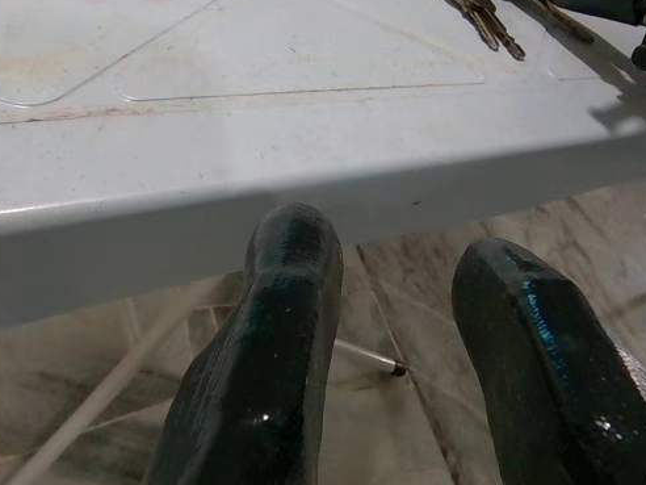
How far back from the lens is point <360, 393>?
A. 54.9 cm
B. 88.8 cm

B

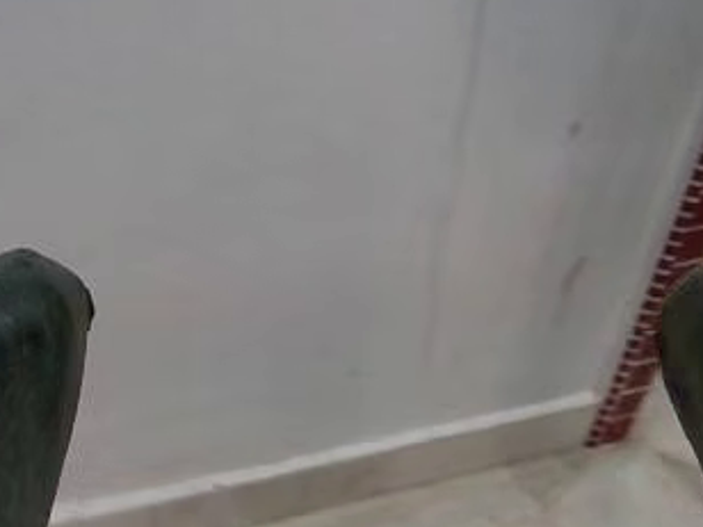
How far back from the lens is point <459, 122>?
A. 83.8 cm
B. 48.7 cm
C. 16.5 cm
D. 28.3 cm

A

